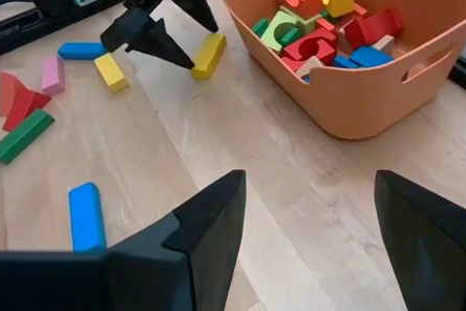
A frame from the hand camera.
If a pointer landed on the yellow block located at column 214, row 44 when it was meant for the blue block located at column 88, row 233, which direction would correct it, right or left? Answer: left
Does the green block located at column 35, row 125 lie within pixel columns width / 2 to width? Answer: no
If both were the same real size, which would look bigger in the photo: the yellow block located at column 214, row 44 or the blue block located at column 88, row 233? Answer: the blue block
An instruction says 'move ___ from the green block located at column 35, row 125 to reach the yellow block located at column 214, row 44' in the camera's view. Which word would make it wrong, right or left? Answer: left
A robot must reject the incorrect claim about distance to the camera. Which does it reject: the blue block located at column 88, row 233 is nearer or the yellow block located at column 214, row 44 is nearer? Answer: the yellow block is nearer
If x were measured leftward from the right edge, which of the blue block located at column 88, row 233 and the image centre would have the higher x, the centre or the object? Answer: the object
